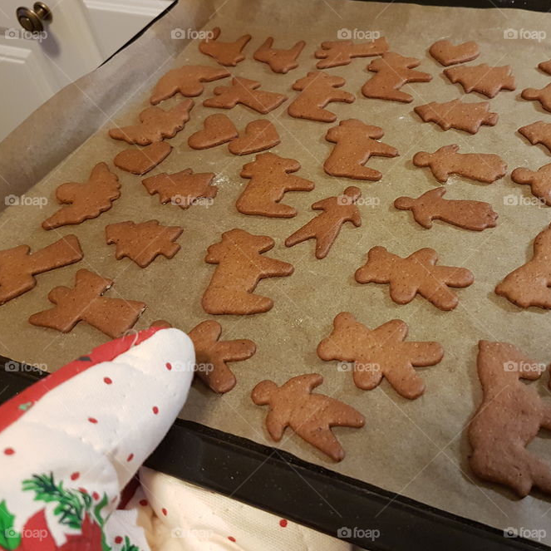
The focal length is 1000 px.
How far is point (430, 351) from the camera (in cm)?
42.6
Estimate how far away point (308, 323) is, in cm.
44.7
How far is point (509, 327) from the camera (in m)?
0.43
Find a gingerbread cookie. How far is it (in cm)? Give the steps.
Pixel: (519, 425)
Opposite edges: (490, 341), (540, 491)
Span in pixels = √((540 - 490)² + (491 - 341)²) = 158 px
Actual span ≈ 6.3 cm
Depth = focal length · actual span / span in pixels = 1000 · 6.3 / 158 = 39.9 cm
